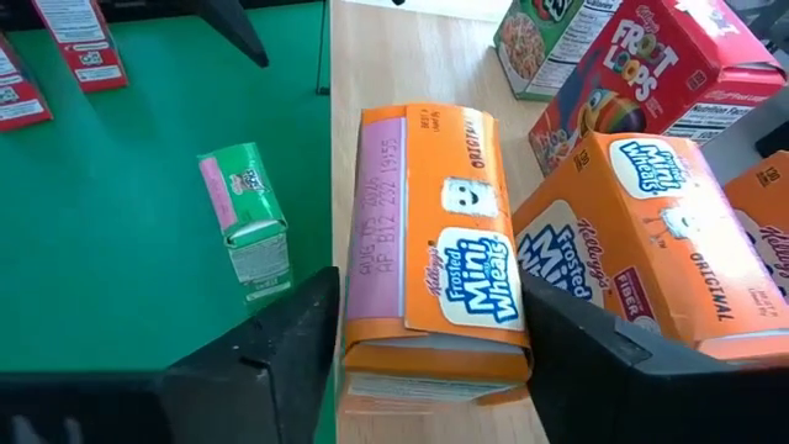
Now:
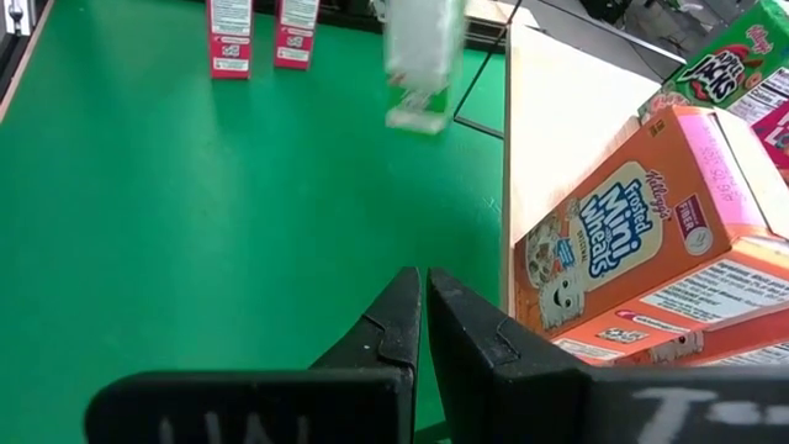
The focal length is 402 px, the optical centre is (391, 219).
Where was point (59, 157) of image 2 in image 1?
out of view
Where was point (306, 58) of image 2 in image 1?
[118, 73]
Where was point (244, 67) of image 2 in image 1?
[37, 107]
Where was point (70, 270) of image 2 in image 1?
out of view
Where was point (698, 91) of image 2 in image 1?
[540, 9]
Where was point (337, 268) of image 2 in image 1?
[205, 316]
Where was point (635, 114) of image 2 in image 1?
[491, 44]
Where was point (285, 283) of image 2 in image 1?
[145, 354]
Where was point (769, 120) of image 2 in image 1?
[604, 38]
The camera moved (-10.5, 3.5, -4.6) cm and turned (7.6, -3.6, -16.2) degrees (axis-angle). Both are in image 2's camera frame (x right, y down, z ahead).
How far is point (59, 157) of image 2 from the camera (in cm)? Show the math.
Same point in image 1: out of view, so can't triangulate
Depth ≈ 35.0 cm
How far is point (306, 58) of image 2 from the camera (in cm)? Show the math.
Same point in image 1: (118, 73)
Lens distortion: small
Without the rotation = (118, 73) rotated by (-7.6, 3.6, 16.2) degrees = (204, 74)
Disparity in x = 204 − 306 = -102 px
Pixels from centre = 204 − 391 = -187 px
Depth = (focal length × move right − pixels from centre × move ahead) ÷ disparity = (402 × (-10.5) − (-187) × (-4.6)) ÷ (-102) = (-4221 − 860.2) ÷ (-102) = -5081.2 ÷ (-102) = 49.8 cm
